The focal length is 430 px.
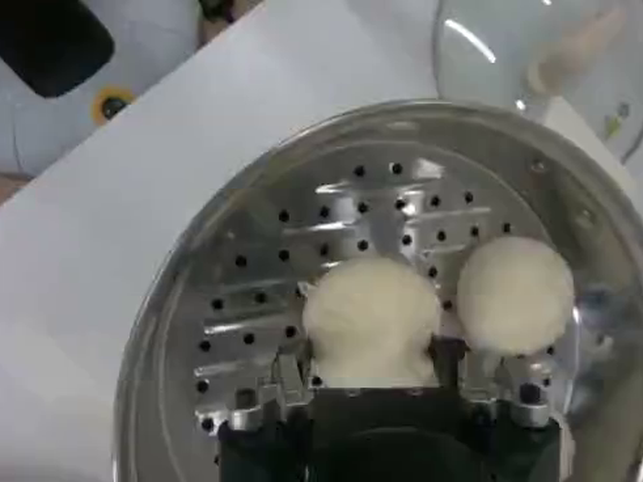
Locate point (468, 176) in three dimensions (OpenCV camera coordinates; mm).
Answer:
(98, -43, 277)

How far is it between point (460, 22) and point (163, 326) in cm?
40.2

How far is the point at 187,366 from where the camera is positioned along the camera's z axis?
24.4 cm

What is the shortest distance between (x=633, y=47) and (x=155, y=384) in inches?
22.65

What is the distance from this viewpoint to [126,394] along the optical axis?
17.6cm

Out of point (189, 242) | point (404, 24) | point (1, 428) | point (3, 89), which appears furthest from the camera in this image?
point (3, 89)

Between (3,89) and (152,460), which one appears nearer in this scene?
(152,460)

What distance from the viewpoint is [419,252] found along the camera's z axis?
0.895 feet

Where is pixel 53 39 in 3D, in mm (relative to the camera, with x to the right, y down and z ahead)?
(-450, -337, 750)

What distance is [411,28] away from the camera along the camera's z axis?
42.1 cm

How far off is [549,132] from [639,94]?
37.2 centimetres

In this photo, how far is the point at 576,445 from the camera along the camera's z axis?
0.867 feet

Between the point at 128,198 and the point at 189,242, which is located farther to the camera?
the point at 128,198

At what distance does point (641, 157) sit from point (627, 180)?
30.6 centimetres

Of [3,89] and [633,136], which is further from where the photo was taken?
[3,89]

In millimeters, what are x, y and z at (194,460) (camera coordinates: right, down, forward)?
(-72, 124, 244)

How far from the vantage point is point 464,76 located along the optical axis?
0.430 meters

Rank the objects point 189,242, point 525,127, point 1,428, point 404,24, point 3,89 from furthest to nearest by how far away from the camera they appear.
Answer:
point 3,89 > point 404,24 > point 1,428 > point 525,127 > point 189,242

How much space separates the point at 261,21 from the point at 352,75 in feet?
0.315

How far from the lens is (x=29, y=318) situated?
367 mm

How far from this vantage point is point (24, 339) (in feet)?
1.204

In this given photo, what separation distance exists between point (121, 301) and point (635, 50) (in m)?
0.598

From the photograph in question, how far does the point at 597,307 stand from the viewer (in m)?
0.269
